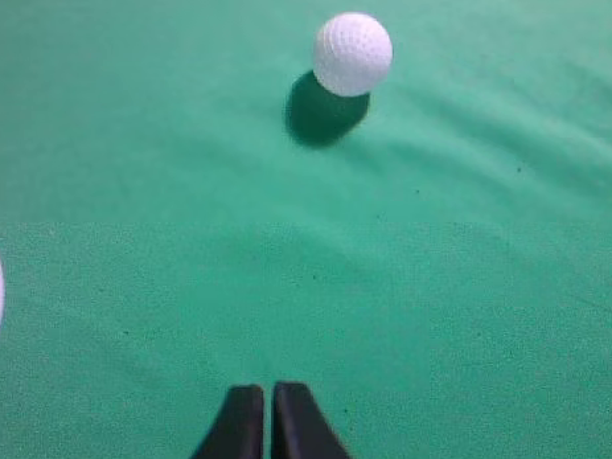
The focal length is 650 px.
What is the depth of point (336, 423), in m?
0.286
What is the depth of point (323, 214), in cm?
31.7
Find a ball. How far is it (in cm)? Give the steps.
Location: (353, 48)
Opposite edges: (352, 12), (352, 95)
Size in pixels = 95 − 12 = 83 px
Actual size ≈ 3.8 cm
Depth = focal length × actual size ÷ size in pixels = 650 × 3.8 ÷ 83 = 29.8 cm
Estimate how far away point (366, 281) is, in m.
0.307
